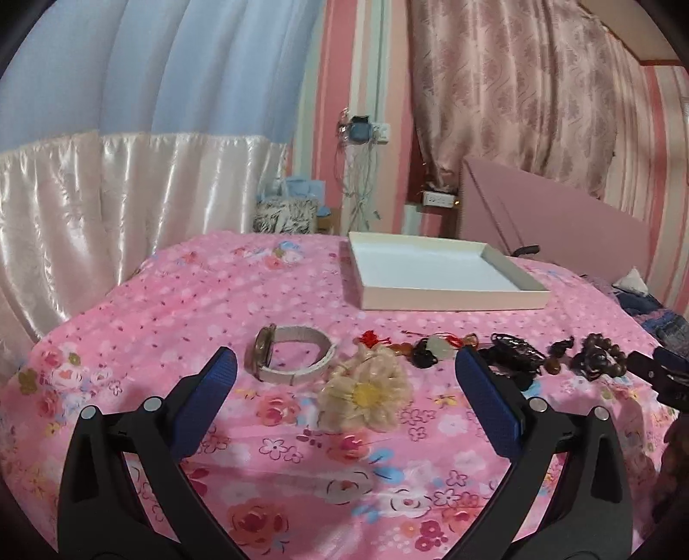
The spot at [295, 439] is how far from the camera? Give it in metres. Return JSON.

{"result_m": 0.159}

distance the spot at [550, 286] and the spot at [138, 246]
Give it in metres. Return JSON.

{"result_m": 0.780}

I'd like the distance from the camera to the spot at [120, 247]. Give it in metres. Return JSON.

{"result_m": 0.320}

Estimate the distance between the camera and the spot at [550, 286]. Give it in metres. Return JSON.

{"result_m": 0.415}

What depth would a depth sensor at the camera report for the spot at [138, 246]? Give it in metres. Return JSON.

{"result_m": 0.364}

What's the spatial distance between the spot at [299, 125] and the spot at [295, 439]? Give it in metres. Return JSON.

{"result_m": 1.197}

Tell me how far into the scene the spot at [299, 125] sits, measured from the camera. Give it in metres. Return JSON.

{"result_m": 1.047}

Please report the distance between the lens and the spot at [372, 386]. Give it in metres. Return JSON.

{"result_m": 0.188}

